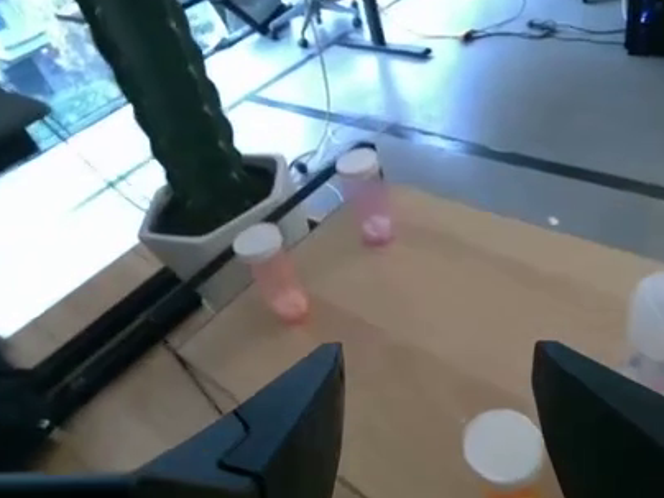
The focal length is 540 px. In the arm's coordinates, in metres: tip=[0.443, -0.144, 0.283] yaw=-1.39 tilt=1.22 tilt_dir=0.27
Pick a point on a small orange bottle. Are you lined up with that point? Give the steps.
Small orange bottle: pixel (507, 467)
Spot straight below the gripper: below the image
Offset right in the image ≈ 0.006 m
Offset up in the image ≈ 0.018 m
Image right, in the arm's axes = (cos(yaw), sin(yaw)) = (cos(-1.39), sin(-1.39)) = (0.180, -0.984)
Image up, in the arm's axes = (-sin(yaw), cos(yaw)) = (0.984, 0.180)
Move = offset right · image right + offset up · image up = 0.006 · (0.180, -0.984) + 0.018 · (0.984, 0.180) = (0.019, -0.003) m
Target = tip + move = (0.443, -0.144) + (0.019, -0.003) = (0.462, -0.147) m
Distance to move = √(0.019² + (-0.003)²) = 0.019 m
Lined up (within 0.02 m)? 0.019 < 0.02, so yes
